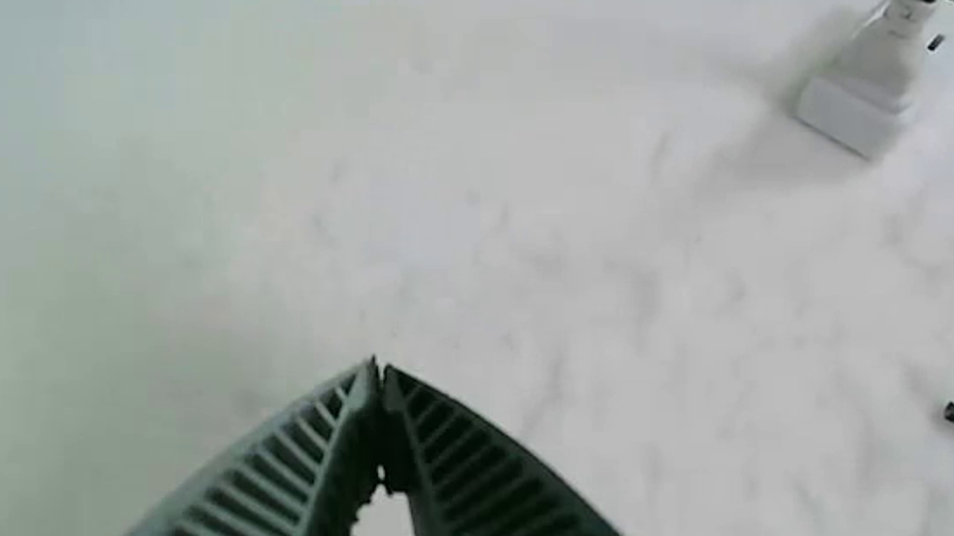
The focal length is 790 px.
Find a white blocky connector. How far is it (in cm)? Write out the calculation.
Location: (859, 101)
Opposite edges: (850, 41), (913, 95)
Apparent span = √((913 − 850)² + (95 − 41)²) = 83 px
True span ≈ 2.1 cm
Depth = focal length × true span / apparent span = 790 × 2.1 / 83 = 20.0 cm
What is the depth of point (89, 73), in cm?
24.8
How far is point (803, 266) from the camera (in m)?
0.196
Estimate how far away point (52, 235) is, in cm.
22.4
